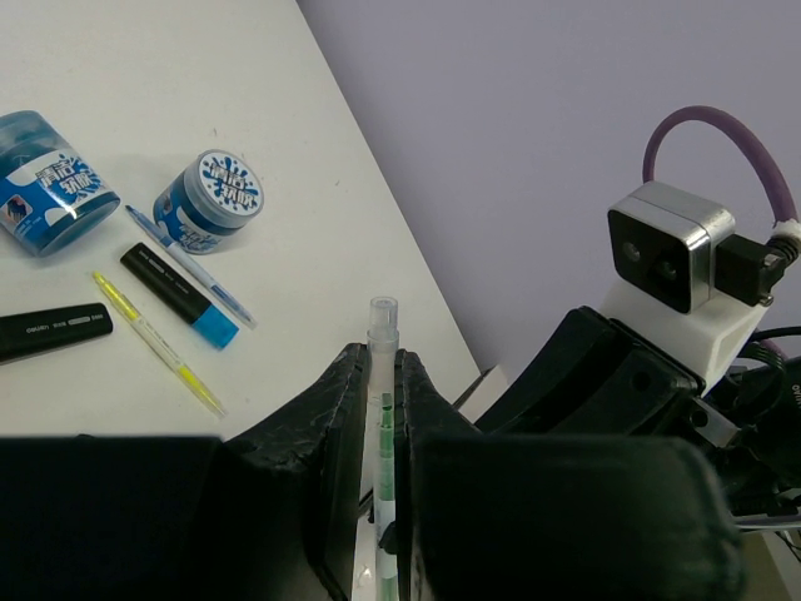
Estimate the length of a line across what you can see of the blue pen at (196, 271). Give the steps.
True size ≈ 14.4 cm
Edge pixels: (127, 205), (255, 327)
Apparent size = √((255 − 127)² + (327 − 205)²) = 177 px
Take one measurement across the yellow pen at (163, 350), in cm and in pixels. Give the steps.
True size ≈ 14.4 cm
Edge pixels: (93, 273), (224, 416)
Apparent size = √((224 − 93)² + (416 − 273)²) = 194 px
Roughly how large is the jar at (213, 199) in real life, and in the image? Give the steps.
True size ≈ 8.6 cm
Edge pixels: (174, 239), (247, 166)
Apparent size = √((247 − 174)² + (239 − 166)²) = 103 px
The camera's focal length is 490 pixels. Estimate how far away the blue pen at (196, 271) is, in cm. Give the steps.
Distance from the camera = focal length × true size / apparent size = 490 × 14.4 / 177 = 39.9 cm
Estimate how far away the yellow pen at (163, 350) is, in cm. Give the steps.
Distance from the camera = focal length × true size / apparent size = 490 × 14.4 / 194 = 36.4 cm
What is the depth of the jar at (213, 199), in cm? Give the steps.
Distance from the camera = focal length × true size / apparent size = 490 × 8.6 / 103 = 40.9 cm
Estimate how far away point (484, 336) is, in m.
0.776
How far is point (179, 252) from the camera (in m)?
0.412
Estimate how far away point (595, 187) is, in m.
0.651
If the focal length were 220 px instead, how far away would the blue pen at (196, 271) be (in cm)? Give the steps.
Distance from the camera = focal length × true size / apparent size = 220 × 14.4 / 177 = 17.9 cm
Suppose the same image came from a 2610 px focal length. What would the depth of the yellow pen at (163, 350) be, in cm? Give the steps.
Distance from the camera = focal length × true size / apparent size = 2610 × 14.4 / 194 = 193.7 cm
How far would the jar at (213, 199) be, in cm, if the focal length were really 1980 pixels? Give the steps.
Distance from the camera = focal length × true size / apparent size = 1980 × 8.6 / 103 = 165.3 cm
